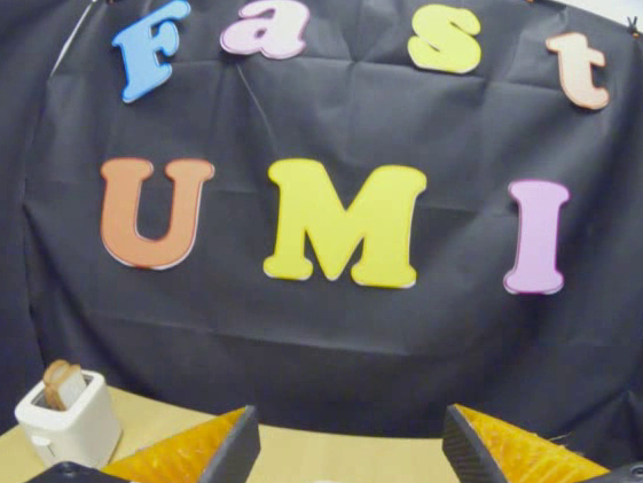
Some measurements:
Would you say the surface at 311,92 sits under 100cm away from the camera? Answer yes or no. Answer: yes
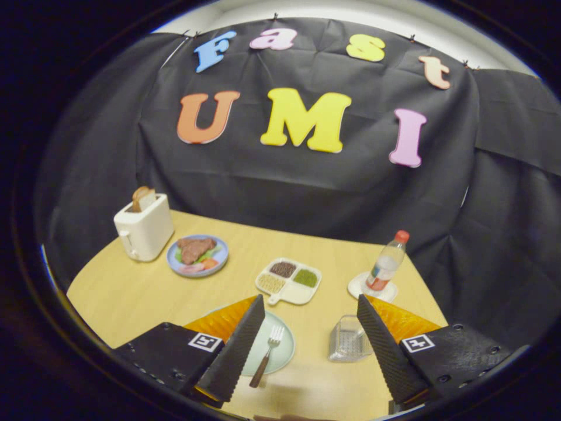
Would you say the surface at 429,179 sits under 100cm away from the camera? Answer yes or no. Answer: yes
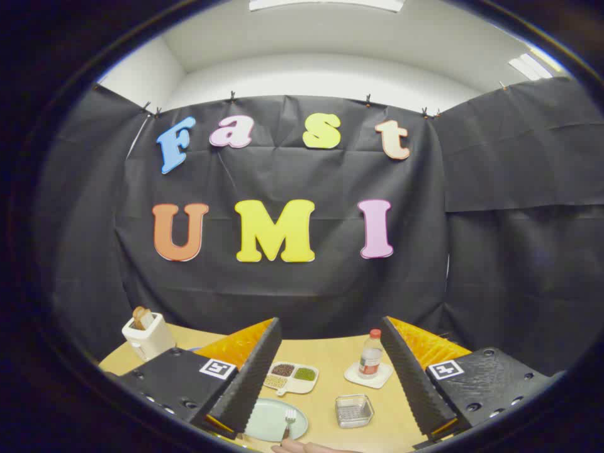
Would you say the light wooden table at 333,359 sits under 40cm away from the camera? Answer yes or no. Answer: no
